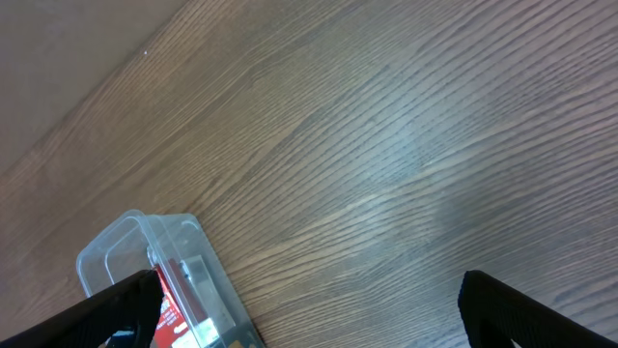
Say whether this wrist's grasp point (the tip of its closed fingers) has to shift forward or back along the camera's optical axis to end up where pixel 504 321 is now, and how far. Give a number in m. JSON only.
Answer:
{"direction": "back", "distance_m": 0.022}

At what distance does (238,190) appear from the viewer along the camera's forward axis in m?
0.43

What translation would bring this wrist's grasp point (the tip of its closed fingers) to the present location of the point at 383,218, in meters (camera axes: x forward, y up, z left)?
(0.264, -0.018, -0.089)

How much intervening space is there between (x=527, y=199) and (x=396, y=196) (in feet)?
0.41

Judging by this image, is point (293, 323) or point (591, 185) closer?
point (591, 185)

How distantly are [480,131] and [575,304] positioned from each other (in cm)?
18.4

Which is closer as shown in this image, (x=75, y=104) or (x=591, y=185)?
(x=591, y=185)

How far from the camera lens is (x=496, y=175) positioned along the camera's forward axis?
0.32m

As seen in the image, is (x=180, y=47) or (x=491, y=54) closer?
(x=491, y=54)

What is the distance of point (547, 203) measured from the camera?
0.30 meters

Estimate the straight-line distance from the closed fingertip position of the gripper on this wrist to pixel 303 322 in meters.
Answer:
0.34

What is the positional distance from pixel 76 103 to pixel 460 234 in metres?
0.64

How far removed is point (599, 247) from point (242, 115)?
412 millimetres

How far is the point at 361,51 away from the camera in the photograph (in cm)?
37.1

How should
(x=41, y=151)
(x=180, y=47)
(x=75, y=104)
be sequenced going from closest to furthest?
(x=180, y=47)
(x=75, y=104)
(x=41, y=151)

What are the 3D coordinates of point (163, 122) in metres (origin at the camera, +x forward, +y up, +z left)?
(0.480, 0.078, 0.219)

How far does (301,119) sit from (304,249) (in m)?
0.16

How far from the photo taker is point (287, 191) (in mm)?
403

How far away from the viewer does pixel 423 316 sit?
1.119 ft

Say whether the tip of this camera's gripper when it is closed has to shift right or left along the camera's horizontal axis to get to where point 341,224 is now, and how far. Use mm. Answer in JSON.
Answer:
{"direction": "right", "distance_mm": 42}

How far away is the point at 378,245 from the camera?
14.18 inches

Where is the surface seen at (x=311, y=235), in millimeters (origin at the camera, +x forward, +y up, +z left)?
(390, -78, -6)

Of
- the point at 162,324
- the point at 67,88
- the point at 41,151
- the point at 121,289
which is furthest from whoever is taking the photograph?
the point at 41,151

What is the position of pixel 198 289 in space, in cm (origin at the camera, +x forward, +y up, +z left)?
(38.3, -14.3, 13.2)

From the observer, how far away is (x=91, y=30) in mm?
443

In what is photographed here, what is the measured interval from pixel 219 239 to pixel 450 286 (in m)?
0.30

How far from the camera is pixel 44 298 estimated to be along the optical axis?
57.9 centimetres
